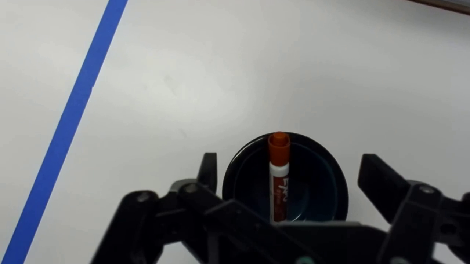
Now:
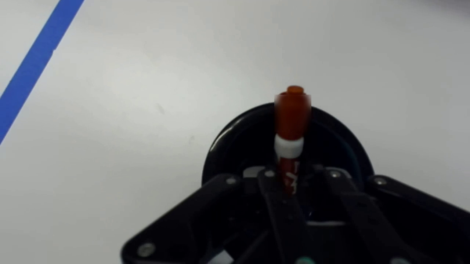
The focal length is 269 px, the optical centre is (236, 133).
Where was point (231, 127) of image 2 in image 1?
[241, 158]
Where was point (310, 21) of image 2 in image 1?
[303, 46]
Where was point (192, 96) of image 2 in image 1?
[208, 119]
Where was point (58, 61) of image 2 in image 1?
[97, 96]
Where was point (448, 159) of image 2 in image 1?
[419, 161]
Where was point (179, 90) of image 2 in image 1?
[196, 115]
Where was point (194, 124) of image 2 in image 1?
[210, 143]
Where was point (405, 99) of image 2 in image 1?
[385, 111]
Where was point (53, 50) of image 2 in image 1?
[92, 87]
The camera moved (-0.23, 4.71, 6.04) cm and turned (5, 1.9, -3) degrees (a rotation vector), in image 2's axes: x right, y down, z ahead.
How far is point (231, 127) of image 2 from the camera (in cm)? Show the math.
Match in image 1: (241, 158)
Lens distortion: small
With the camera's turn undone = (241, 158) rotated by (-5, -1.9, 3) degrees = (230, 182)
Shift in y = 182 - 127 = 55 px
Pixels from centre = 182 - 133 = 49 px
Depth = (focal length · move down - pixels from centre · move ahead) / shift = (269 · 4.71 - 49 · 6.04) / 55 = (1266.99 - 295.96) / 55 = 971.03 / 55 = 17.7 cm
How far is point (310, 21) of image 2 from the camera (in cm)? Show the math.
Match in image 1: (303, 46)
Lens distortion: small
With the camera's turn undone = (303, 46) rotated by (-5, -1.9, 3) degrees = (296, 75)
Shift in y = 75 - 21 = 54 px
Pixels from centre = 75 - 133 = -58 px
Depth = (focal length · move down - pixels from centre · move ahead) / shift = (269 · 4.71 - (-58) · 6.04) / 54 = (1266.99 - (-350.32)) / 54 = 1617.31 / 54 = 30.0 cm
